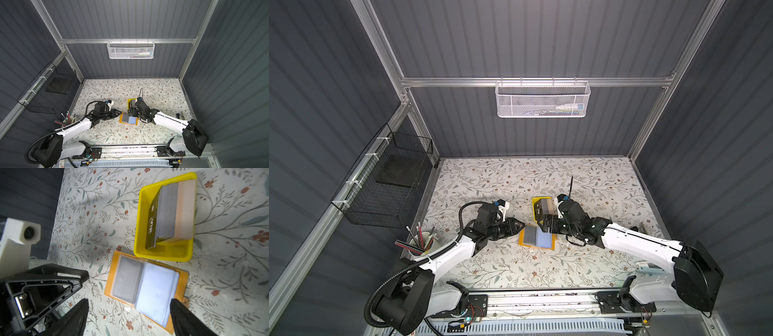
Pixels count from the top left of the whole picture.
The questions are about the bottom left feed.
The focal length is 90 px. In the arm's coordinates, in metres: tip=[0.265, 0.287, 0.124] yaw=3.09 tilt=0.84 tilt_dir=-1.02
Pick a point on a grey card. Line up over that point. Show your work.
Grey card: at (126, 280)
Where the gripper would land: (157, 287)
Gap right in the picture ≈ -0.071 m
Gap up in the picture ≈ 0.010 m
Picture right, in the arm's axes = (cos(yaw), sin(yaw)) = (cos(3.09), sin(3.09)) = (-0.999, 0.052)
Picture up, in the arm's axes = (-sin(yaw), cos(yaw)) = (-0.052, -0.999)
Move = gap right × picture right + gap up × picture up = -0.071 × (-0.999, 0.052) + 0.010 × (-0.052, -0.999) = (0.070, -0.014) m
Goal = tip + move = (0.265, 0.287) + (0.070, -0.014) = (0.335, 0.273) m
Distance to move = √(0.070² + (-0.014)²) = 0.071 m
Already lined up (within 0.02 m)? 0.071 ≥ 0.02, so no
